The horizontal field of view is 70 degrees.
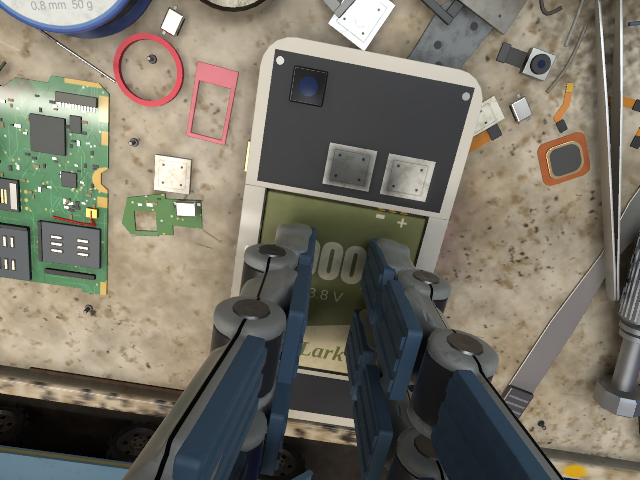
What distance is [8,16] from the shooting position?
0.150 metres

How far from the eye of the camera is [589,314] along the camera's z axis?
0.601ft

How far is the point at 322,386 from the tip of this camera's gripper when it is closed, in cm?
4.9

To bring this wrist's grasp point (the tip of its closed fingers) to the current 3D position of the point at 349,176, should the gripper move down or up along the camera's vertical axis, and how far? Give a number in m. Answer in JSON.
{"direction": "up", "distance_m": 0.047}

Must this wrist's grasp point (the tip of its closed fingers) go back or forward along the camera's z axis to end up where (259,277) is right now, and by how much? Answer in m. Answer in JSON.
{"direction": "back", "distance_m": 0.028}

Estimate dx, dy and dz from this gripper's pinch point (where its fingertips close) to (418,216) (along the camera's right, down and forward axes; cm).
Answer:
(3.1, -3.4, 1.5)

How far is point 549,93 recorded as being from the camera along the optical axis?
6.18 inches

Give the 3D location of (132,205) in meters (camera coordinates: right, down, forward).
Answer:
(-0.069, -0.013, 0.168)

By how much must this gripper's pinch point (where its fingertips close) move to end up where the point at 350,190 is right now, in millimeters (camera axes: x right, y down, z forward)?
(6, -43, 9)

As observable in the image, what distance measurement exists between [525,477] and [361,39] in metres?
0.132

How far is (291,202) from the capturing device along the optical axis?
0.158 m

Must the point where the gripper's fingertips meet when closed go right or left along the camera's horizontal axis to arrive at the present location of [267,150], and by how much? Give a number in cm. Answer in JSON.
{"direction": "left", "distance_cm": 2.1}

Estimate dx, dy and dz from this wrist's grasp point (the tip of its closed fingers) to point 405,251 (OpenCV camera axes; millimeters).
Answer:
(24, -22, 3)

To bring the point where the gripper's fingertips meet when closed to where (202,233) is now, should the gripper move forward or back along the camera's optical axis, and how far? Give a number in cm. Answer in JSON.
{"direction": "forward", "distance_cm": 2.6}

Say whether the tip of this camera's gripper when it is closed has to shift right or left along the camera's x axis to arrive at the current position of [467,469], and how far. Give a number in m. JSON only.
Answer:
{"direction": "right", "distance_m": 0.022}

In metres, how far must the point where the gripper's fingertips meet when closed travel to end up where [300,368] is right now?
0.044

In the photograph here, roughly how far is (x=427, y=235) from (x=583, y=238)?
0.063m

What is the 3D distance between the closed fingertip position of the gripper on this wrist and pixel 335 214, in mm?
37

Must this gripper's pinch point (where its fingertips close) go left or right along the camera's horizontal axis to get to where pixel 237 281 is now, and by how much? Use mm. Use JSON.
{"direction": "left", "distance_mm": 34}

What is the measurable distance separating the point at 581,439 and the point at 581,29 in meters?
0.169
